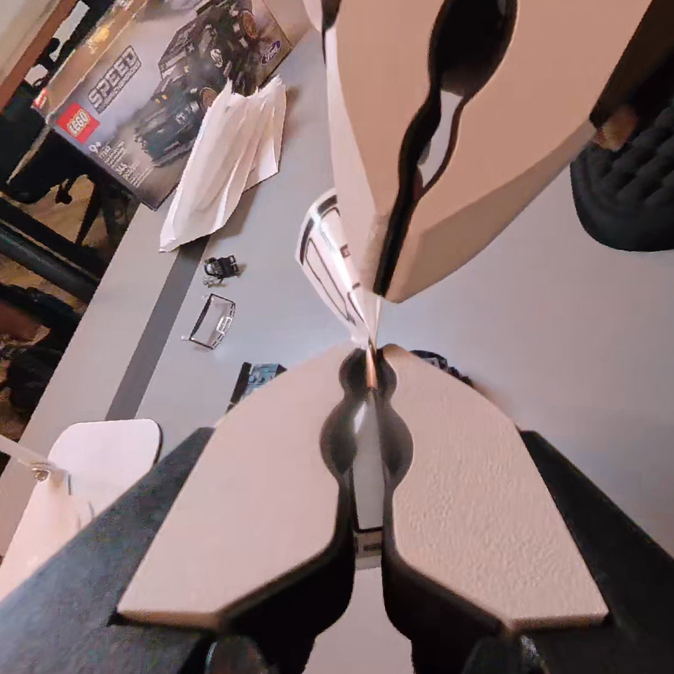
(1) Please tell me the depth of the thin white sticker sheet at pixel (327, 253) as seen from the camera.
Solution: I'd estimate 14.1 cm.
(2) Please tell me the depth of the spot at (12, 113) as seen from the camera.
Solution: I'd estimate 198.9 cm.
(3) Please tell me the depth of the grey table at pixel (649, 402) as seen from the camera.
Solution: I'd estimate 22.4 cm.
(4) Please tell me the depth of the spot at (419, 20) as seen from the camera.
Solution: I'd estimate 10.8 cm.
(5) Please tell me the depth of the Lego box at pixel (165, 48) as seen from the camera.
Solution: I'd estimate 58.2 cm.
